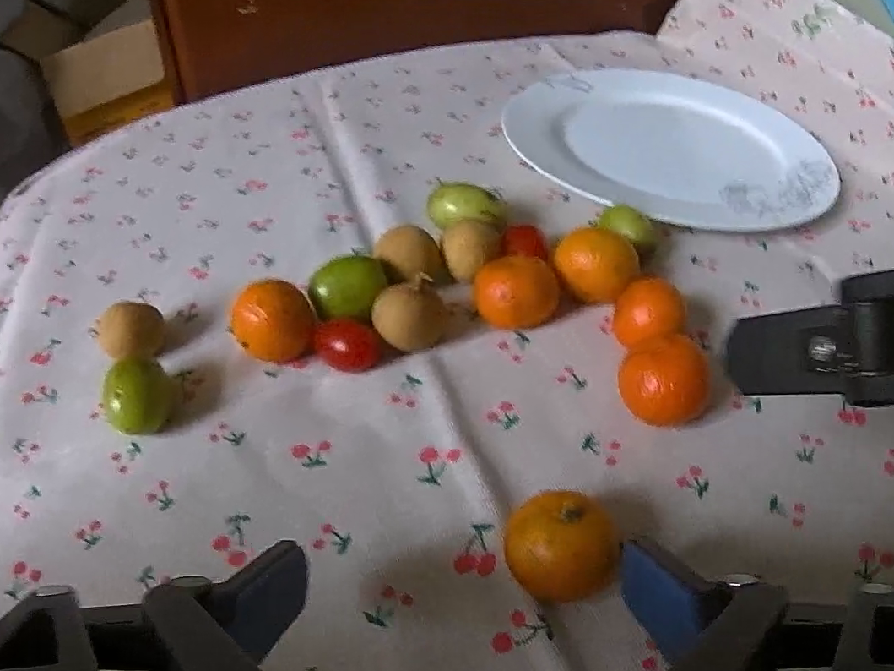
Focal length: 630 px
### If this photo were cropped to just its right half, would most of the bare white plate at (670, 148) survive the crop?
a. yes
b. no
a

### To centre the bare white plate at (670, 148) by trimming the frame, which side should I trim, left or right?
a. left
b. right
a

